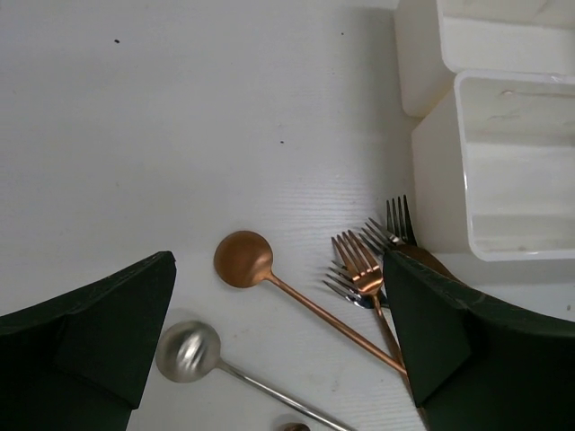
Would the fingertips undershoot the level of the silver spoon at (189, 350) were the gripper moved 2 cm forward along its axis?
no
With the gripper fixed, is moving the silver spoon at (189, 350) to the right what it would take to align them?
yes
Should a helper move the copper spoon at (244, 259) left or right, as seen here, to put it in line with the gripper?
right
